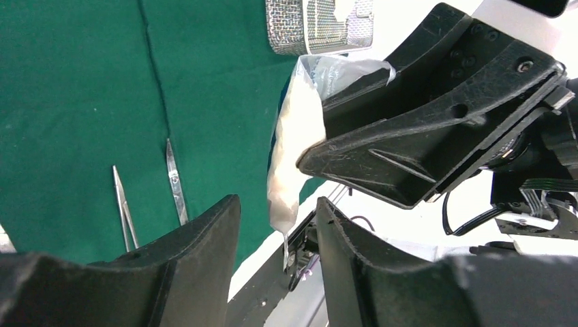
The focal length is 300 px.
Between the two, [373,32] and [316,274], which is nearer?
[373,32]

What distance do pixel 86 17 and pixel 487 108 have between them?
279 millimetres

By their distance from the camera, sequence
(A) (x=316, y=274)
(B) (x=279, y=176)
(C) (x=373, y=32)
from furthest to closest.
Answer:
(A) (x=316, y=274) > (C) (x=373, y=32) > (B) (x=279, y=176)

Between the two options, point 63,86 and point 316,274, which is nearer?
point 63,86

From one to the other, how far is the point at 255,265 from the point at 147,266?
47.2 cm

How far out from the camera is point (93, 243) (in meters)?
0.259

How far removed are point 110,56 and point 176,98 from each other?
7.4 centimetres

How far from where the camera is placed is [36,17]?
0.200 metres

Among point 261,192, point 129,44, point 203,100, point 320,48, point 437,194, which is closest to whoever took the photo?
point 437,194

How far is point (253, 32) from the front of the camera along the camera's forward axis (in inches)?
15.73

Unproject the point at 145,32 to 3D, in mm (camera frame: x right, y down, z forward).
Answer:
(-131, -124, 269)

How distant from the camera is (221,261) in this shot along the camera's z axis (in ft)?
0.364

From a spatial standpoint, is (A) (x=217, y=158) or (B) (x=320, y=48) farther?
(B) (x=320, y=48)

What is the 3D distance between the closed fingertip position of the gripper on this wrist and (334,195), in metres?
0.680

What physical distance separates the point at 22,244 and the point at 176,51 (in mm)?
211

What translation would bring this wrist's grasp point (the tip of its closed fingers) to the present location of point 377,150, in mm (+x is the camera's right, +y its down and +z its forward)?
(53, -25, 6)

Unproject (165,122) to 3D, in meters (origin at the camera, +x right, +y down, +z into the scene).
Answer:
(-0.126, -0.046, 0.304)

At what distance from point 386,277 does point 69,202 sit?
273 millimetres

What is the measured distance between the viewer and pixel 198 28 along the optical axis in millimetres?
319

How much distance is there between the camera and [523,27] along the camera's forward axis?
155mm

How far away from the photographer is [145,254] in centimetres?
7.5

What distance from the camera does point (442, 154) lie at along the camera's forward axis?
163mm

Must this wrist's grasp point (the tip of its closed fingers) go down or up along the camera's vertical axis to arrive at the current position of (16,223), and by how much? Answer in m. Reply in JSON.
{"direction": "down", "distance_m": 0.023}

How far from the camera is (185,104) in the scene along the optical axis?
0.321 metres

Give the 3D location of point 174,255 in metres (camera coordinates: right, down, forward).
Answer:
(-0.028, 0.022, 0.074)

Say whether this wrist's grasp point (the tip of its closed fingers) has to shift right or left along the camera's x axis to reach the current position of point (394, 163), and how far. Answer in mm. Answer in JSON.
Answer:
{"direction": "right", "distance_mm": 65}

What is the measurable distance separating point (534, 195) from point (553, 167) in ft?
0.078
